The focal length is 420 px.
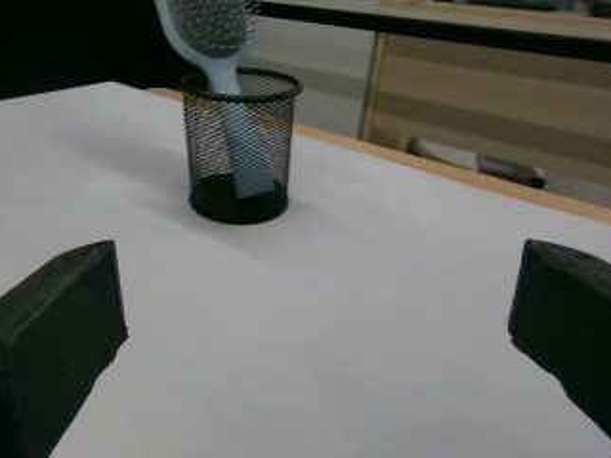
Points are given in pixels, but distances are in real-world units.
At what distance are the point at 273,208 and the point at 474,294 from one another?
0.154m

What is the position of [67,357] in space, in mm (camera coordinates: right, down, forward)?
(-40, 22, 68)

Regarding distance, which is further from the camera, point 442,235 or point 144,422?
point 442,235

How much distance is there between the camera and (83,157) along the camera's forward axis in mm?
394

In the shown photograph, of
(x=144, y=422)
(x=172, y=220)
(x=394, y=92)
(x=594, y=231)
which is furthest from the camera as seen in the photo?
(x=394, y=92)

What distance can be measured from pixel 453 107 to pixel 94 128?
1.225 m

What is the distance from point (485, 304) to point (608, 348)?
201mm

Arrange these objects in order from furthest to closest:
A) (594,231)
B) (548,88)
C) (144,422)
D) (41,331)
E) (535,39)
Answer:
(548,88) → (535,39) → (594,231) → (144,422) → (41,331)

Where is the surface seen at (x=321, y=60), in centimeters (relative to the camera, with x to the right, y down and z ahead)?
(5.7, -62.0, 152.4)

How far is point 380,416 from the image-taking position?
187mm

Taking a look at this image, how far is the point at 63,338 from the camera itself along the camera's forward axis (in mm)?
67

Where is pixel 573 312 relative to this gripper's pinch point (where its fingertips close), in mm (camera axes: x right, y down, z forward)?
(48, 9, -33)

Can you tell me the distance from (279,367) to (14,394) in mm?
158

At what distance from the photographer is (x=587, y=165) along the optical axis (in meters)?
1.278

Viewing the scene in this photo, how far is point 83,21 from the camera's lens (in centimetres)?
95.3

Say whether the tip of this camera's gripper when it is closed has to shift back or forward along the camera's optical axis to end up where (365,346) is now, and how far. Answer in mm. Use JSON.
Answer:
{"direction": "forward", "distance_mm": 110}

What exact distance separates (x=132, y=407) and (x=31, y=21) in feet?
3.220

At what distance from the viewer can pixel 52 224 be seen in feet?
0.946

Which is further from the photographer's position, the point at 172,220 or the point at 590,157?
the point at 590,157

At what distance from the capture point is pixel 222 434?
0.171 m

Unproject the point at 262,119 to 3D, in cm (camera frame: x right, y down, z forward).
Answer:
(-2.9, -7.4, 27.8)

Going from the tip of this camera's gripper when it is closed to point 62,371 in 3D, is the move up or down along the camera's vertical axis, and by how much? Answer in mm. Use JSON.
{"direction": "down", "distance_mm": 17}

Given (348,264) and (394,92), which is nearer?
(348,264)

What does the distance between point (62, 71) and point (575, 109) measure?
1374 mm

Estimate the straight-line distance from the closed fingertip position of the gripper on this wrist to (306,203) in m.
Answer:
0.246

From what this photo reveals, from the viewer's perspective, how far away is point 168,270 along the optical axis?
25.9cm

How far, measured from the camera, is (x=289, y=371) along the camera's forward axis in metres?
0.203
